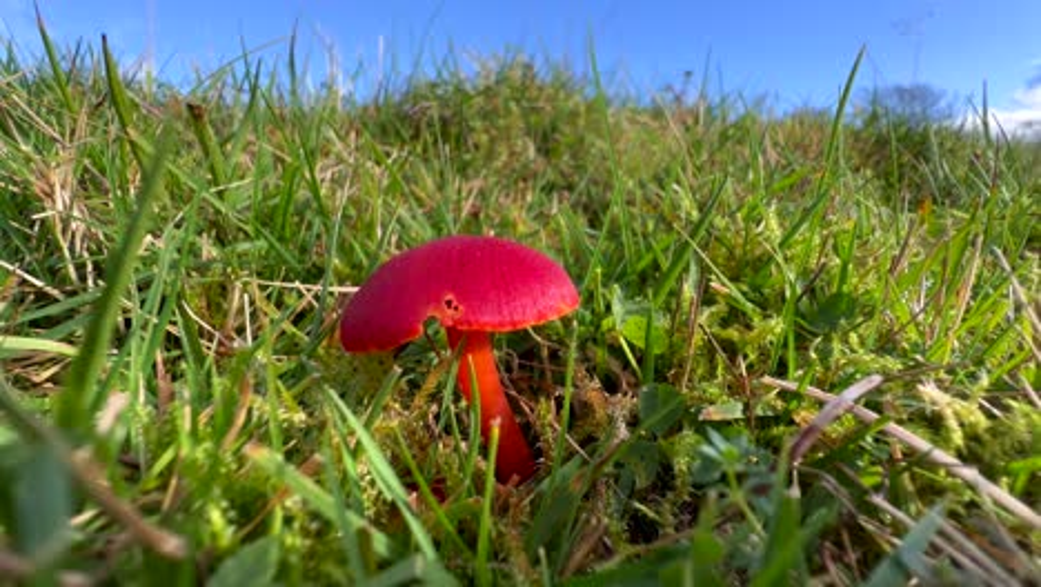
Query: Of the red mushroom at pixel x=466, y=316 and the spot at pixel x=844, y=312, which is a longer way from the camera? Tell me briefly.
Result: Probably the spot at pixel x=844, y=312.
Query: Distance, the green grass blade at pixel x=110, y=305 to the red mushroom at pixel x=466, y=316? Tell me briefly.
Result: Roughly 6.5 cm in a straight line.
Query: Please tell me the depth of the dry grass blade at pixel x=830, y=416 as seen from the camera. Tell me briefly.
Result: Maybe 14.5 cm.
Query: From this vantage point, how far off is the mushroom stem? Tell me briefly.
Result: 19.3 cm or so.
Query: The green grass blade at pixel x=110, y=305 is less than 6 cm from camera, true? Return a boolean.
Result: False
Query: Looking at this photo, what's the depth of the spot at pixel x=913, y=392? Answer in a sentence.
Result: The spot at pixel x=913, y=392 sits about 17.9 cm away.
Query: Give me the depth of the spot at pixel x=494, y=265. Tell me briefly.
Result: Looks like 17.3 cm.
Query: Need depth of the spot at pixel x=185, y=488 from the camera. Tell me briefly.
Result: Approximately 12.6 cm.
